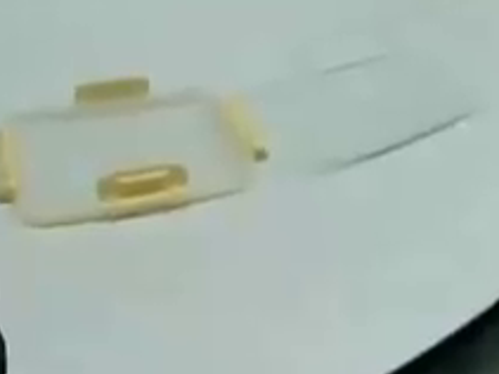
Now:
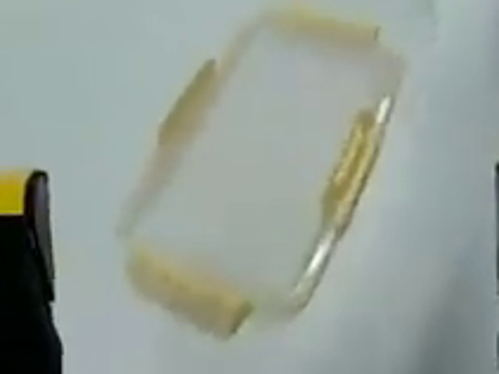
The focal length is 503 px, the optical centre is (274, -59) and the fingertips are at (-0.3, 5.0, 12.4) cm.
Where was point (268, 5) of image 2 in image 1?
[225, 94]
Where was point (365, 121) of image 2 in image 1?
[175, 173]
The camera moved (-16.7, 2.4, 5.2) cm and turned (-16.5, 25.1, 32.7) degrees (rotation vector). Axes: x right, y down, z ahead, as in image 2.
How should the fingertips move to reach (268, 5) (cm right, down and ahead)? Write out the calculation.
In image 1: (225, 94)
Lens distortion: small
With the camera's turn undone = (225, 94) rotated by (16.5, -25.1, -32.7) degrees = (58, 25)
Parallax in x = 58 - 268 = -210 px
Pixels from centre = 58 - 274 = -216 px
Depth = (focal length · move right - pixels from centre · move ahead) / parallax = (503 · (-16.7) - (-216) · 5.2) / (-210) = (-8400.1 - (-1123.2)) / (-210) = -7276.9 / (-210) = 34.7 cm
Right of the camera = (x - centre x) · depth / focal length = (268 - 274) · 34.7 / 503 = -0.4 cm
Down from the camera = (y - centre y) · depth / focal length = (5 - (-59)) · 34.7 / 503 = 4.4 cm
Offset = (right, down, depth) - fingertips = (-0.4, 4.4, 34.7) - (-0.3, 5.0, 12.4) = (-0.1, -0.6, 22.3) cm
Would closing now pinch that exact spot? no
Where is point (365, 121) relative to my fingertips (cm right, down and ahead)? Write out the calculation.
In image 1: (175, 173)
Lens distortion: noticeable, but triangulation still works here
With the camera's turn undone = (175, 173) rotated by (16.5, -25.1, -32.7) degrees = (63, 117)
Parallax in x = 63 - 365 = -302 px
Pixels from centre = 63 - 274 = -211 px
Depth = (focal length · move right - pixels from centre · move ahead) / parallax = (503 · (-16.7) - (-211) · 5.2) / (-302) = (-8400.1 - (-1097.2)) / (-302) = -7302.9 / (-302) = 24.2 cm
Right of the camera ≈ 4.6 cm
Down from the camera ≈ 9.2 cm
Offset = (right, down, depth) - fingertips = (4.6, 9.2, 24.2) - (-0.3, 5.0, 12.4) = (4.9, 4.2, 11.8) cm
Would closing now pinch that exact spot? no
